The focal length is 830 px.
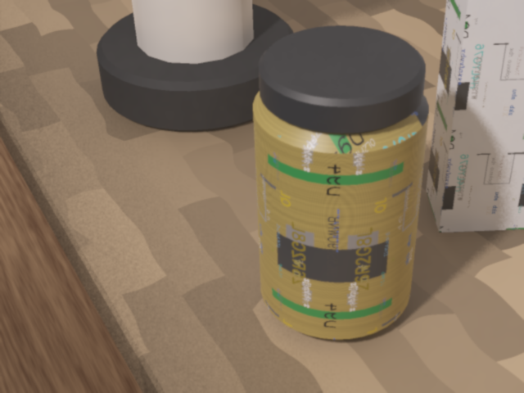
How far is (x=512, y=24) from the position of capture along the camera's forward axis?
35.6 centimetres

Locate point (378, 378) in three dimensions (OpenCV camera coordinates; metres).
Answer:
(0.049, 0.076, 0.349)

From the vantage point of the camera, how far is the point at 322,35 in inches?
13.16

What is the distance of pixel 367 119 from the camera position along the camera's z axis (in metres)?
0.297

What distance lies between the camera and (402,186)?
0.321 m

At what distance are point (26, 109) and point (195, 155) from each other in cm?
12.7

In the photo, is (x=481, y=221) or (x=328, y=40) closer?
(x=328, y=40)

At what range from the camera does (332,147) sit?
30.3cm

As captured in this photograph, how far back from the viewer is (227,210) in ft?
1.459

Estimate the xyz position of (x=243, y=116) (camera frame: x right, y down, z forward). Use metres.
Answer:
(-0.011, -0.049, 0.507)

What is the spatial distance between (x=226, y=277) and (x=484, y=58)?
0.157m

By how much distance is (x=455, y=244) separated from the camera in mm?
417

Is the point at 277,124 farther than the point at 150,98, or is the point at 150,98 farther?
the point at 150,98

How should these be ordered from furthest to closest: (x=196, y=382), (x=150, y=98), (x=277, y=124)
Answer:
(x=150, y=98), (x=196, y=382), (x=277, y=124)

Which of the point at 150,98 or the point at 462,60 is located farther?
the point at 150,98

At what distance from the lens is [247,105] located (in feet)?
1.652

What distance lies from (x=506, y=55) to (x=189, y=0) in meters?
0.196

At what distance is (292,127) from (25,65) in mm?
337

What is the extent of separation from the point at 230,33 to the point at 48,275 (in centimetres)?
94.1

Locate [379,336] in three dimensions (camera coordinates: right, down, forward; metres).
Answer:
(0.052, 0.062, 0.369)

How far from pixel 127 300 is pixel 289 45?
14.6 cm

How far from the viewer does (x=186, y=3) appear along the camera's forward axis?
0.483 metres

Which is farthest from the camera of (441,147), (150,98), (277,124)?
(150,98)
